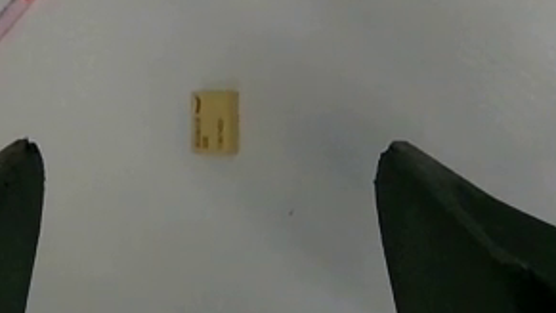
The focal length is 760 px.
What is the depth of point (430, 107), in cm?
34.7
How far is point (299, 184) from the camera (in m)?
0.371
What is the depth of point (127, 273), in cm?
41.0
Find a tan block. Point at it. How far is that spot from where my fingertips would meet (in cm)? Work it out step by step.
Where the fingertips would meet: at (210, 156), depth: about 14.9 cm
Tan block: at (216, 121), depth: about 38.1 cm
Ahead = object depth - fingertip depth = 38.1 - 14.9 = 23.2 cm
Right of the fingertips: about -0.1 cm
Down from the fingertips: about 1.6 cm
Total distance = sqrt(ahead^2 + right^2 + down^2) = sqrt(23.2^2 + (-0.1)^2 + 1.6^2) = 23.3 cm
